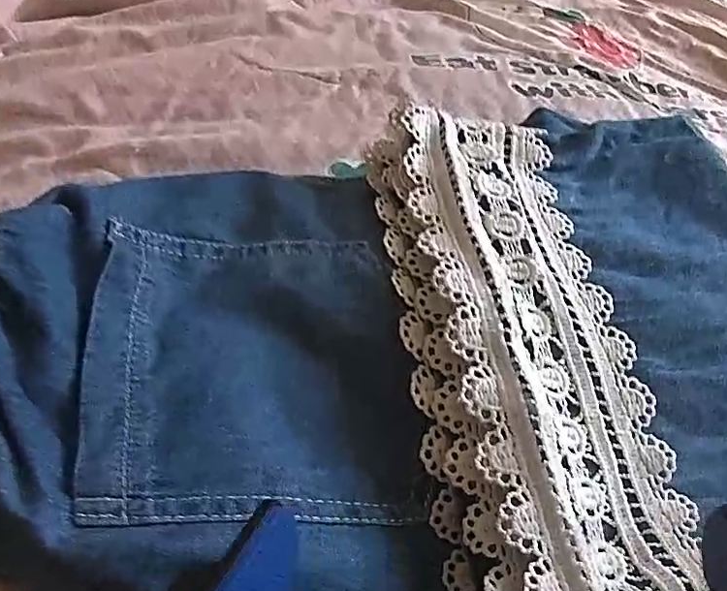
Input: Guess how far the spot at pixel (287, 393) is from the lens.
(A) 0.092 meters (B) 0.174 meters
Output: B
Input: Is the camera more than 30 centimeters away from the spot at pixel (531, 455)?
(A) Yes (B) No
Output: B
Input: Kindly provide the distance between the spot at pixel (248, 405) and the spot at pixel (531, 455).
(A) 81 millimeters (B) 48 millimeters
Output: A
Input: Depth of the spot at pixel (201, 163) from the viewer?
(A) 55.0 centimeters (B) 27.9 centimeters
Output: B
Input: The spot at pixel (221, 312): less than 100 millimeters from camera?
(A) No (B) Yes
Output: A
